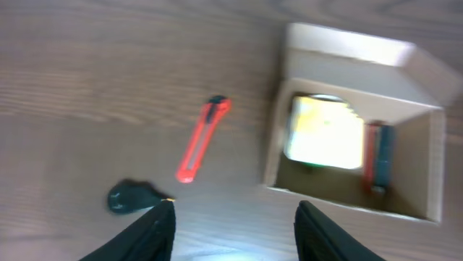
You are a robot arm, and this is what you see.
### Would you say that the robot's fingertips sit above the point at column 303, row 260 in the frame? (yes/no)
Yes.

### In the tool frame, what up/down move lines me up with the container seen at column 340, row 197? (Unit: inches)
Down: 6.9 in.

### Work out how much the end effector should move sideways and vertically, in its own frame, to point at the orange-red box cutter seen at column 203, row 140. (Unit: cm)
Left: 4.8 cm and down: 10.8 cm.

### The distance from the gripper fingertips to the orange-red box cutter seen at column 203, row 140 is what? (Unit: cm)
28.8 cm.

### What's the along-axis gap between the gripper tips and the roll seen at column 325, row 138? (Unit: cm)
17.2 cm.

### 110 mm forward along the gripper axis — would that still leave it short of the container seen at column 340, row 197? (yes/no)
Yes.

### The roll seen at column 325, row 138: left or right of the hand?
Right.

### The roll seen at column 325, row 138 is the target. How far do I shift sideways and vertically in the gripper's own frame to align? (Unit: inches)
Right: 4.2 in and down: 2.2 in.

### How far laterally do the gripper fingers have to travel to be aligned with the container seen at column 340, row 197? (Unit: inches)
Right: 6.4 in.

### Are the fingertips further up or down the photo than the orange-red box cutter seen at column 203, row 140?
Down.

